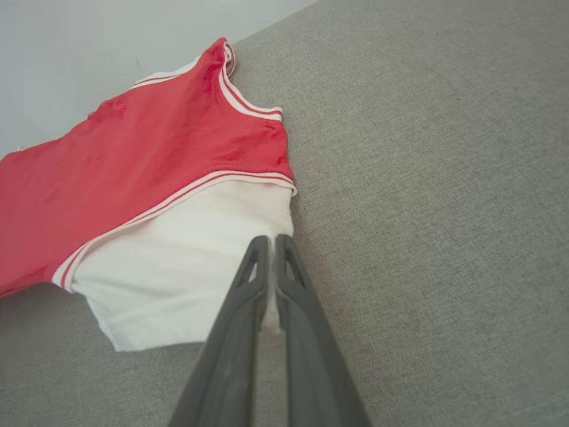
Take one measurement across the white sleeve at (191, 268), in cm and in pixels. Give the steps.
Actual size ≈ 12.6 cm
Edges: (96, 319), (291, 216)
Size in the image = √((291 − 96)² + (319 − 216)²) = 221 px
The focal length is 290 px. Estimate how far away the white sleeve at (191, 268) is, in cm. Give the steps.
Depth = focal length × actual size ÷ size in the image = 290 × 12.6 ÷ 221 = 16.5 cm
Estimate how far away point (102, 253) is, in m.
0.171
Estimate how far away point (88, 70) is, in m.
0.520
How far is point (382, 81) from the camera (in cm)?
22.9
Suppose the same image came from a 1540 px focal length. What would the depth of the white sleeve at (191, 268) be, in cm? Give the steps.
Depth = focal length × actual size ÷ size in the image = 1540 × 12.6 ÷ 221 = 87.8 cm
